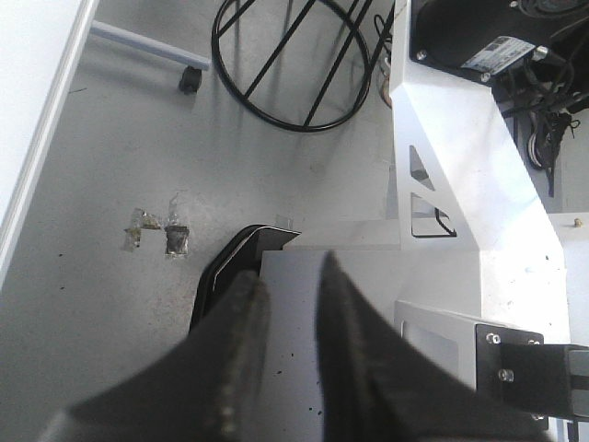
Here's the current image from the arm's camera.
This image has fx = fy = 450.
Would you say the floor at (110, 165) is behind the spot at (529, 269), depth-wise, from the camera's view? Yep.
